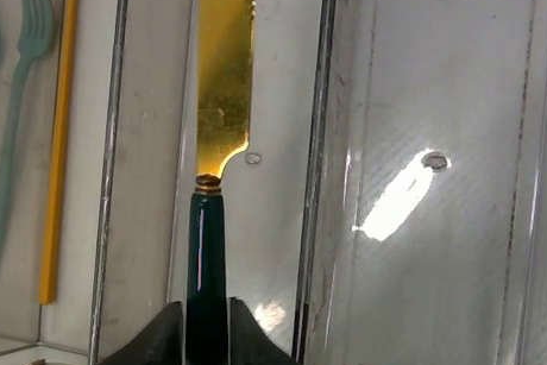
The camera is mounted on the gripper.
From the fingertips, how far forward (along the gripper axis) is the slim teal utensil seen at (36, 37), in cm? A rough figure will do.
18 cm
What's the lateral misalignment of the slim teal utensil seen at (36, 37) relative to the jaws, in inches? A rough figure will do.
left 4 in
